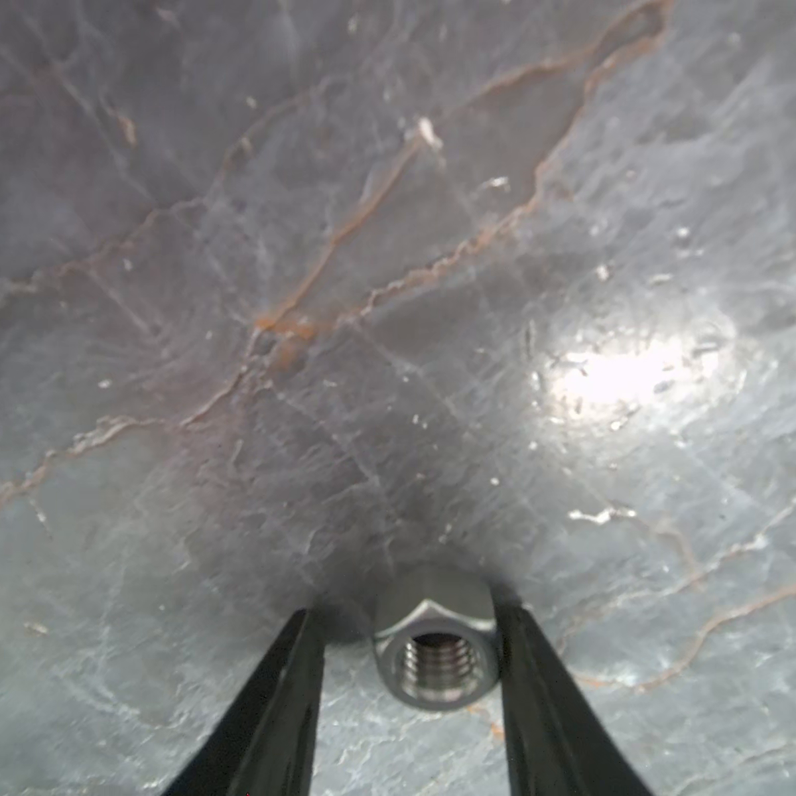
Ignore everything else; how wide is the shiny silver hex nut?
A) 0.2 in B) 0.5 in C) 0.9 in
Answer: C)
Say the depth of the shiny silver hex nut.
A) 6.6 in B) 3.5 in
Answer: B)
